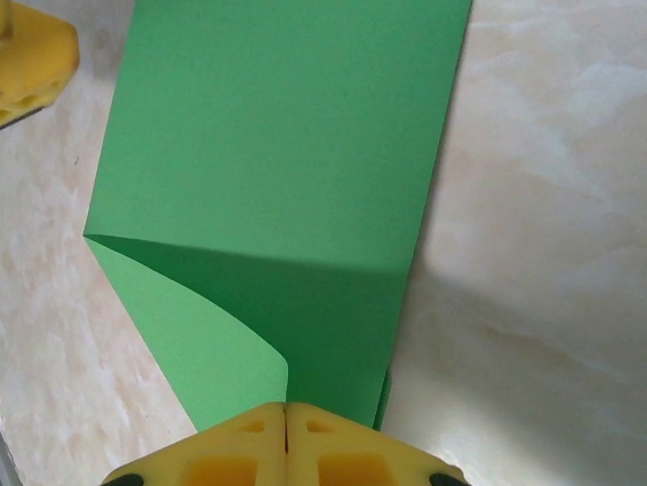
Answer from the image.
Prompt: how much sideways and how much vertical for the gripper to target the green paper sheet at column 277, row 118
Answer in inches.
Response: Shift 0.1 in left and 2.0 in up.

Prompt: Tool tip moves 5.2 in along its heading. Still short of the green paper sheet at column 277, row 118 afterwards? Answer yes or no.
Response: No.

